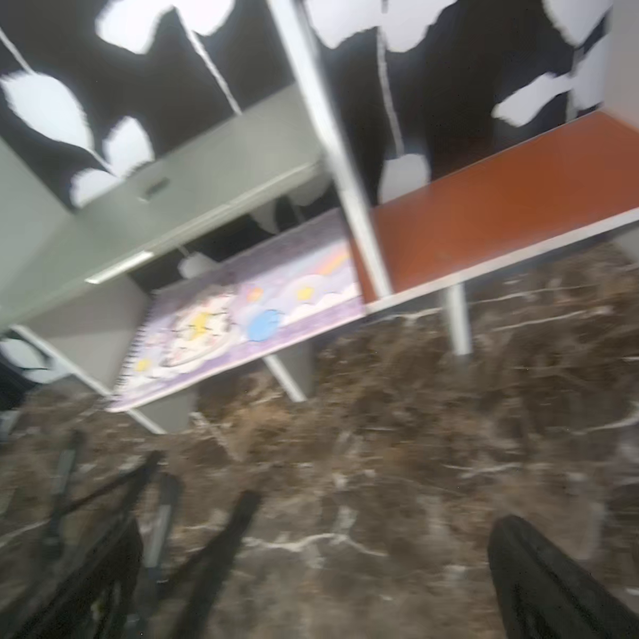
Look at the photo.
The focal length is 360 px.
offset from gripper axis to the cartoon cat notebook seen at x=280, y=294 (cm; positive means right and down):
(-3, 5)
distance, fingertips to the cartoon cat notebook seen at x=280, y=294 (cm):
29
